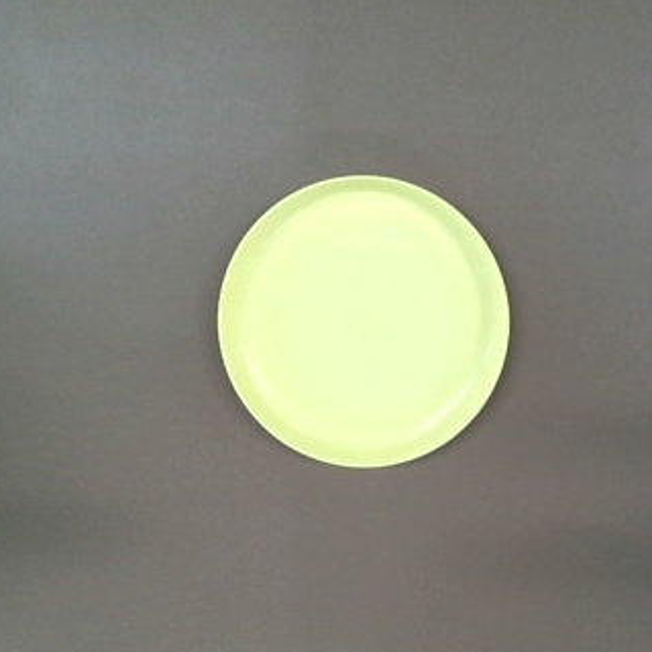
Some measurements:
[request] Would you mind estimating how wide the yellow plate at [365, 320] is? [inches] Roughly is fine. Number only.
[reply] 7
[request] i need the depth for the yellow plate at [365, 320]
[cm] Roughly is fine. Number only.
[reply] 52
